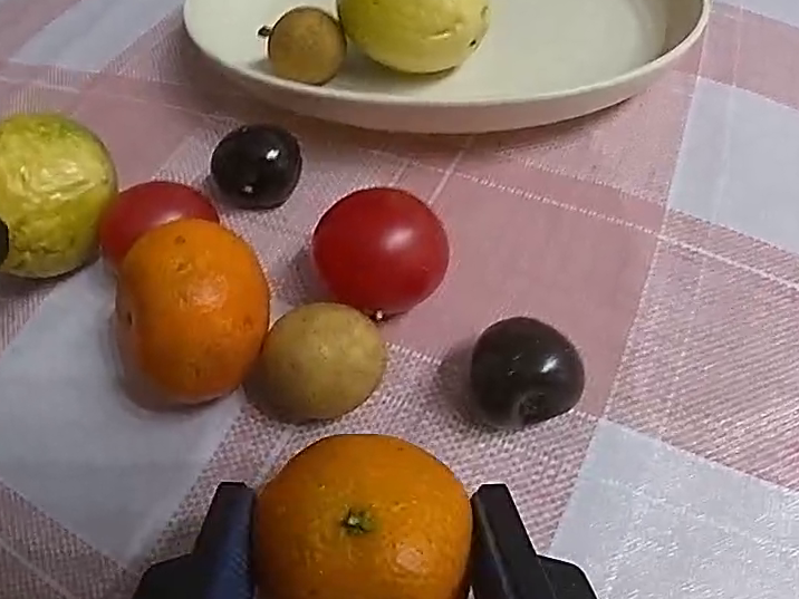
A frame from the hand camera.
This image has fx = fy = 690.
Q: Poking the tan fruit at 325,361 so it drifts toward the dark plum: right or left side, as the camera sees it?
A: left
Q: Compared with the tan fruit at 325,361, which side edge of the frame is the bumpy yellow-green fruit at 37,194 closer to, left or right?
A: left
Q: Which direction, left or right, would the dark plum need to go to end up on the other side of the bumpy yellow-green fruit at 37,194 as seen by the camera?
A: left
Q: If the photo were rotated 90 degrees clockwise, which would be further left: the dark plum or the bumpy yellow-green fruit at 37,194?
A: the dark plum
